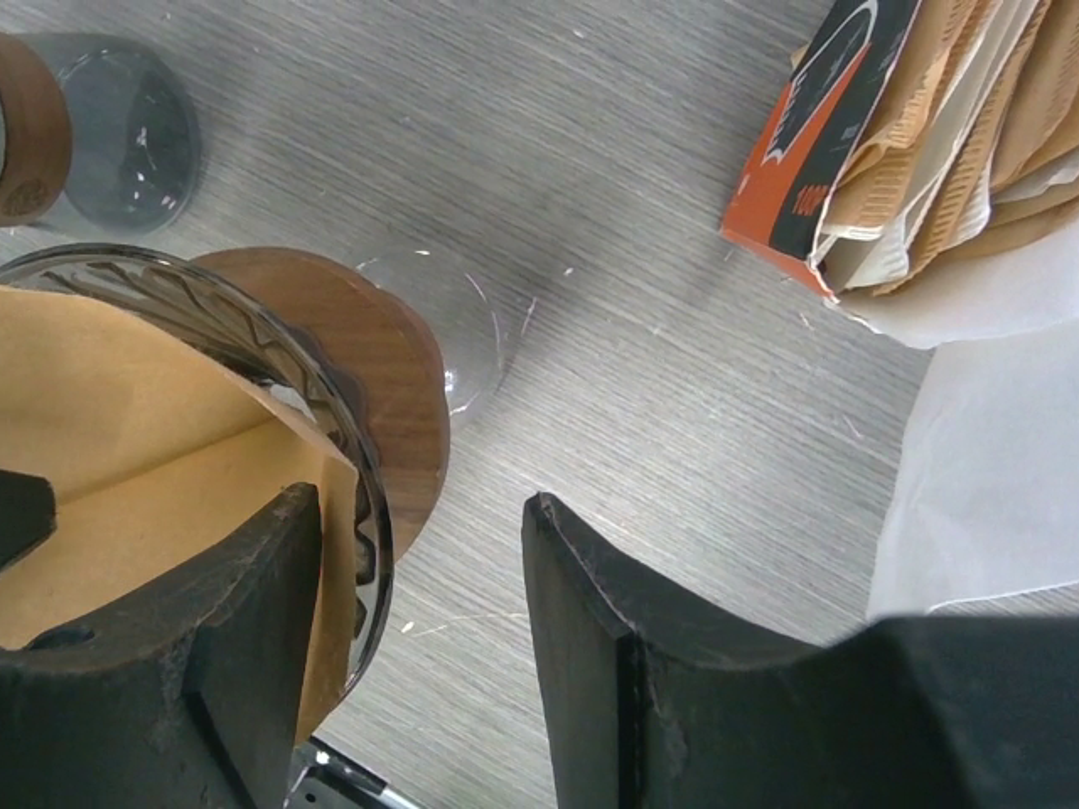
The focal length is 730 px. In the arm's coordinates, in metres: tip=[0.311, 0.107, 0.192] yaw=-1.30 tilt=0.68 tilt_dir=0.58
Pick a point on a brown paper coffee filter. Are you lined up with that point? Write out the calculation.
Brown paper coffee filter: pixel (19, 380)
Spot straight below the gripper: (419, 501)
Gap right in the image ≈ -0.074 m
Gap up in the image ≈ 0.027 m
Image right, in the arm's axes = (cos(yaw), sin(yaw)) = (cos(-1.30), sin(-1.30)) = (0.267, -0.964)
Image up, in the arm's axes = (-sin(yaw), cos(yaw)) = (0.964, 0.267)
Move = gap right × image right + gap up × image up = -0.074 × (0.267, -0.964) + 0.027 × (0.964, 0.267) = (0.006, 0.079) m
Target = tip + move = (0.311, 0.107) + (0.006, 0.079) = (0.317, 0.186) m
Length of the move = √(0.006² + 0.079²) = 0.079 m
Lined up (within 0.02 m)? 0.079 ≥ 0.02, so no
